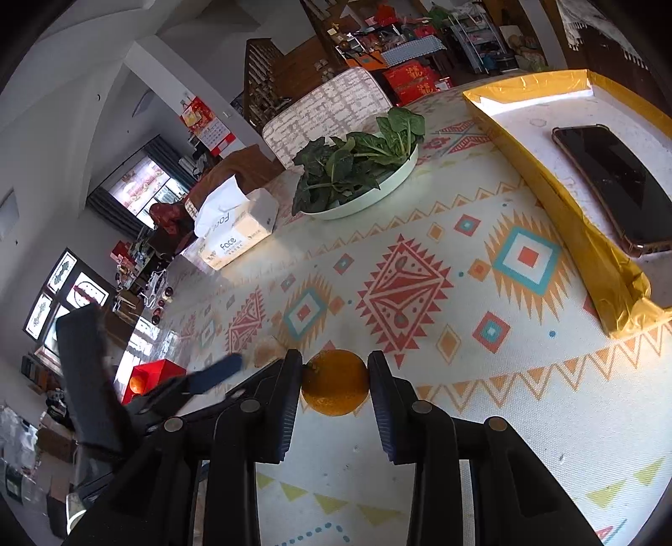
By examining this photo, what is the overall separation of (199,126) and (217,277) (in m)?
2.58

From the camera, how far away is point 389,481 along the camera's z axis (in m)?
0.11

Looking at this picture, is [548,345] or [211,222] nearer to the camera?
[548,345]

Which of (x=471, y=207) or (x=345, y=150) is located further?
(x=345, y=150)

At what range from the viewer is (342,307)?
0.671 feet

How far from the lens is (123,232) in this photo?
4080 millimetres

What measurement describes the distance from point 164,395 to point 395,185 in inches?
11.19

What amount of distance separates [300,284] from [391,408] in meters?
0.19

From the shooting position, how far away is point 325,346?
19.1 centimetres

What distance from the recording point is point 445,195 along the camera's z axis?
0.671 feet

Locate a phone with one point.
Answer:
[613,185]

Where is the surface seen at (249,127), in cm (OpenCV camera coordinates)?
(-89.9, -177.0, 230.9)

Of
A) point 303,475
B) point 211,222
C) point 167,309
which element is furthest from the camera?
point 167,309

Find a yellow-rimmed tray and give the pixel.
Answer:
(554,185)

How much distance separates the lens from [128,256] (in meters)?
3.28

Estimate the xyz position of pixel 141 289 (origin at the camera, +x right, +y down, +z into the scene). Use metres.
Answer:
(-3.305, -0.009, 3.585)

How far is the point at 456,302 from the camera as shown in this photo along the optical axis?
0.482 ft

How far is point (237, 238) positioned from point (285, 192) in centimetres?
15.4

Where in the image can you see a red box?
(153, 376)

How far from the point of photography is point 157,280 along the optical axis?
0.86m
